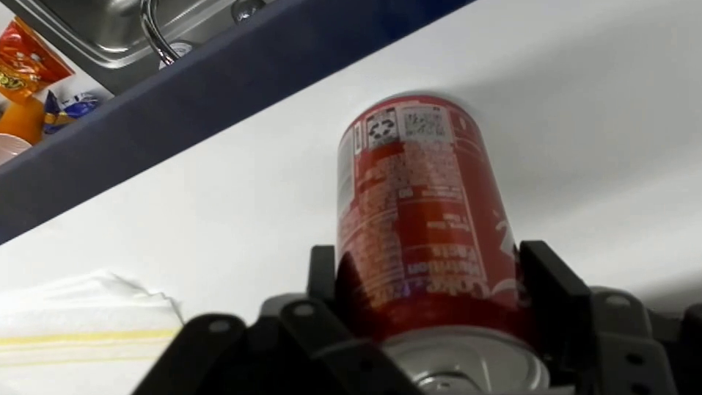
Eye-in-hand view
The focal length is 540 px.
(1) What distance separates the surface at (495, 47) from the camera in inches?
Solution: Roughly 7.3 in
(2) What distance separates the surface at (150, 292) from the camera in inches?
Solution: Roughly 11.1 in
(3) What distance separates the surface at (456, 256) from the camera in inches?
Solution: Roughly 5.4 in
